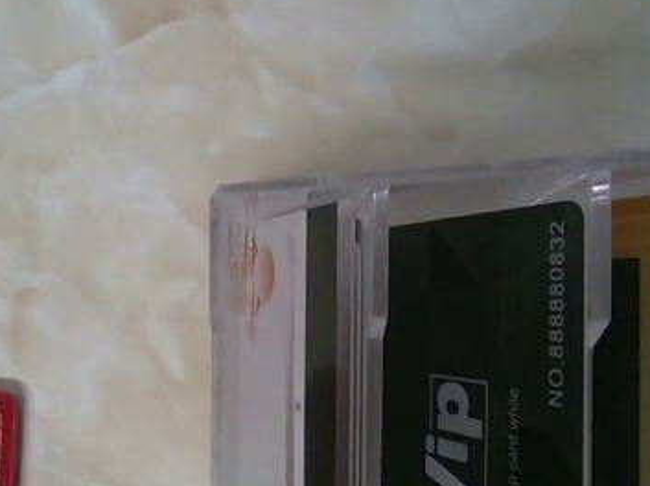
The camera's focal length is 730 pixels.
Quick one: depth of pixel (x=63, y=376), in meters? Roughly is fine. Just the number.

0.19

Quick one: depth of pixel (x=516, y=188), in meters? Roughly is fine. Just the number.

0.11

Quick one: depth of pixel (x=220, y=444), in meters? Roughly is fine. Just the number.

0.18

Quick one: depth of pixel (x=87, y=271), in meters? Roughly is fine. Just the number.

0.19

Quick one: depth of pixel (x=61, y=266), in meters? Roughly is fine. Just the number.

0.20

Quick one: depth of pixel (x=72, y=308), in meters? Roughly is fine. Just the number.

0.19

